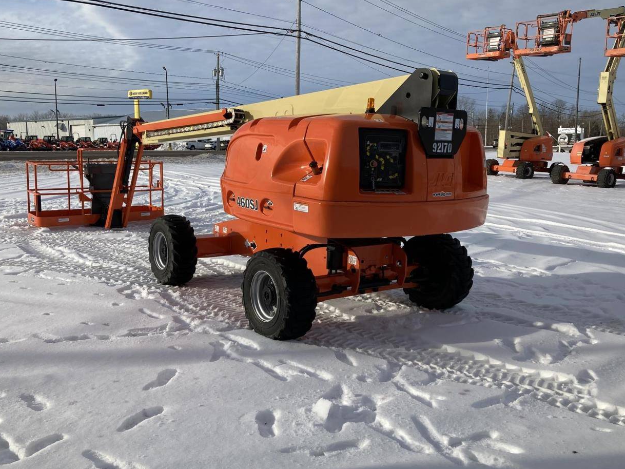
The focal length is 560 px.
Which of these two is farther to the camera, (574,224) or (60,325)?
(574,224)

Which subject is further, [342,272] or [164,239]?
[164,239]

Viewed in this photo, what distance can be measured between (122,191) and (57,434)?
7680 millimetres

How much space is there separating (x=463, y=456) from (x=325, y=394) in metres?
1.04

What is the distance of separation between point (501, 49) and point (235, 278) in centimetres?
2027

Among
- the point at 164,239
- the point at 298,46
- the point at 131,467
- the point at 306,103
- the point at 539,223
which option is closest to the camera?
the point at 131,467

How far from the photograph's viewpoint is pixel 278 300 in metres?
4.68

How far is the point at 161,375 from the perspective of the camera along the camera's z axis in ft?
13.3

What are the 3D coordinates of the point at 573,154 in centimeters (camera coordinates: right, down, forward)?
(980, -300, 2112)

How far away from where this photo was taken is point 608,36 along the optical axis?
19.5 m

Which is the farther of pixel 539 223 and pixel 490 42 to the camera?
pixel 490 42

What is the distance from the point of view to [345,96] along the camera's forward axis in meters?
5.34

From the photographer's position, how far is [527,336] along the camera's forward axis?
498cm

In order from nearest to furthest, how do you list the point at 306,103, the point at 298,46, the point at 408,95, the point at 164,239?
the point at 408,95 < the point at 306,103 < the point at 164,239 < the point at 298,46

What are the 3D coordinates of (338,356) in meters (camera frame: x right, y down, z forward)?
(0.21, 0.98, 4.52)

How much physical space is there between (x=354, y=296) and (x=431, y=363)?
188 centimetres

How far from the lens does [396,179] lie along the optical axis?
15.4 feet

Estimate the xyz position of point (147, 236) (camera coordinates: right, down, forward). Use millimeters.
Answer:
(-2869, 40, 9693)

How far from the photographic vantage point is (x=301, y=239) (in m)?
5.43

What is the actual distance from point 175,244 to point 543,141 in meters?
21.5

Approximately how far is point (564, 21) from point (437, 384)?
2122 cm

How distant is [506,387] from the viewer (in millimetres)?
4020

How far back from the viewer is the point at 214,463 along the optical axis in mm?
2973
